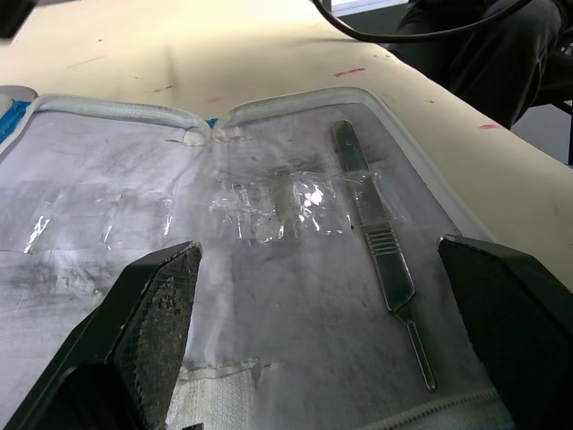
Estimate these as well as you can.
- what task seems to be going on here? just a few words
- picking up or putting away a tool
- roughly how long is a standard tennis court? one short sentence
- a standard tennis court is about 23.8 metres long.
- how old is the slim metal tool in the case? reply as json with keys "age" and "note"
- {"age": null, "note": "can't tell from the photo"}
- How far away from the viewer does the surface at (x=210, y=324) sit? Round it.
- Roughly 4 inches.
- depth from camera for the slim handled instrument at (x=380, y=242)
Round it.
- I'd say 4 inches.
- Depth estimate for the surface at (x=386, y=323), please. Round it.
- Roughly 3 inches.
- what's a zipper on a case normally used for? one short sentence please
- it's used to close the case and keep things from falling out.
